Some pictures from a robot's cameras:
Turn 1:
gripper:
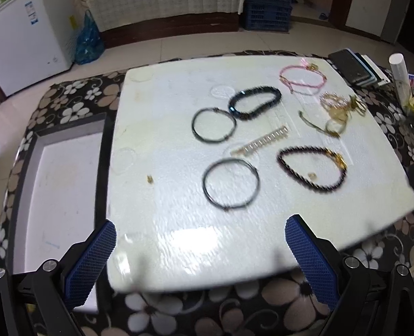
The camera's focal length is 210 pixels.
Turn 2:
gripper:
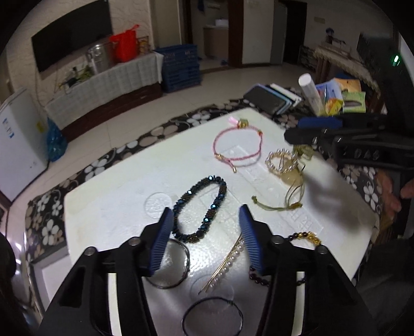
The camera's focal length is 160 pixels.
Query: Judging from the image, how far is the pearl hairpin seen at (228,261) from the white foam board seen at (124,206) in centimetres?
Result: 11.5 centimeters
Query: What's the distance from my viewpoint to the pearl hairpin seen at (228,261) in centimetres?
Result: 11.4 centimeters
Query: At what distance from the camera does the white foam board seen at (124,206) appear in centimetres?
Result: 14.8 centimeters
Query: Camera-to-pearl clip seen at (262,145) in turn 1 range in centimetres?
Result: 19.6 centimeters
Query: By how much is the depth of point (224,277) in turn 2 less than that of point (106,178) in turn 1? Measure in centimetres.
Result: 15.7 centimeters
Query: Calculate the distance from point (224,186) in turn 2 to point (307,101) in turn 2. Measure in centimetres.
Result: 44.3 centimeters
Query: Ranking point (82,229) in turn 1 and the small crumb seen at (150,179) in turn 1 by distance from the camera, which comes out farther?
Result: Point (82,229) in turn 1
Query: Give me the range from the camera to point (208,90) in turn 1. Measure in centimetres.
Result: 24.1 centimeters
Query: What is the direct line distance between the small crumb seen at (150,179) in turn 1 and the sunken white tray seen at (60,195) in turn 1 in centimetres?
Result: 20.2 centimeters
